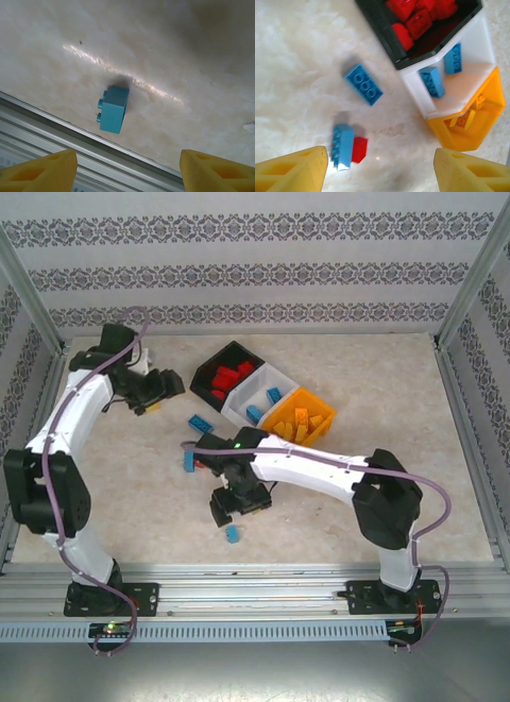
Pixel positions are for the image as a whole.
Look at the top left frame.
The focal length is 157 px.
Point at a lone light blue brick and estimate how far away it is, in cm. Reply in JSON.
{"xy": [113, 108], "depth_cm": 13.2}
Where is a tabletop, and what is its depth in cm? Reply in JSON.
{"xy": [191, 48], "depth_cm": 12.9}
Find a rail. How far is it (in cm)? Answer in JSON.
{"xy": [59, 132], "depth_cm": 21.1}
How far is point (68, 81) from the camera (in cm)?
16.3
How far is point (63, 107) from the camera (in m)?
0.181
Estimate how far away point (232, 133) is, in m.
0.164
